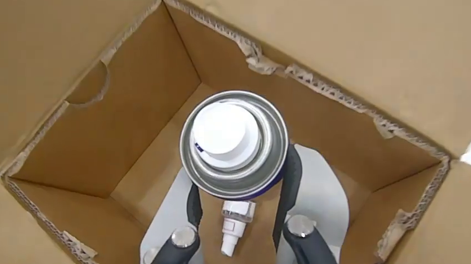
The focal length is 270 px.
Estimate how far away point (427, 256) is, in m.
0.18
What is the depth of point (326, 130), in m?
0.29
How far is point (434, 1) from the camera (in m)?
0.20
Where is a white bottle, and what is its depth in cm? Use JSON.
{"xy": [238, 214], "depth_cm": 31.8}
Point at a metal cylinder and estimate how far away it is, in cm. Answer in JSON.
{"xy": [226, 179], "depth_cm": 10.0}
